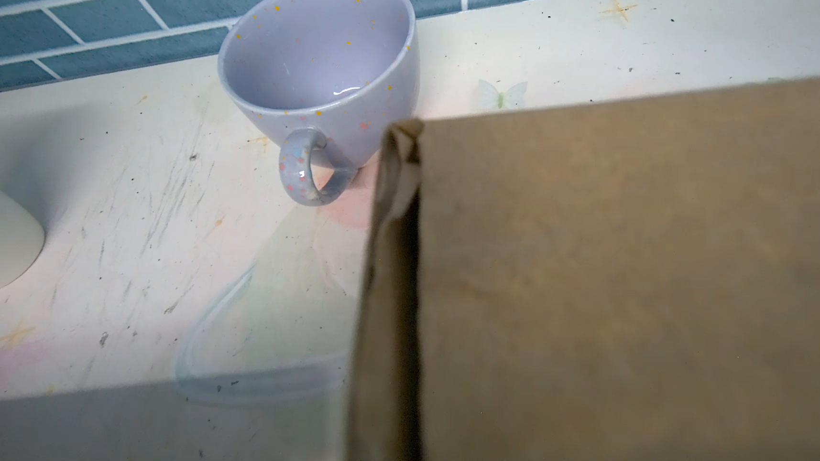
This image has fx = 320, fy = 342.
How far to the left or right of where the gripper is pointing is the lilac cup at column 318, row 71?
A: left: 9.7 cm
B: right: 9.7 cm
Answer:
A: left: 9.7 cm
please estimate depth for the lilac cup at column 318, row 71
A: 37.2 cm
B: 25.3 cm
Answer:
B: 25.3 cm
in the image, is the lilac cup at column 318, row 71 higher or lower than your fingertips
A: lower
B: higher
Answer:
B: higher
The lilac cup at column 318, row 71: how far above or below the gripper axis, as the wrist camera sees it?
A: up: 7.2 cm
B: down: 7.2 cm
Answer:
A: up: 7.2 cm
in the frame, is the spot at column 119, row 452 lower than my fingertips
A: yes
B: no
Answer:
A: yes
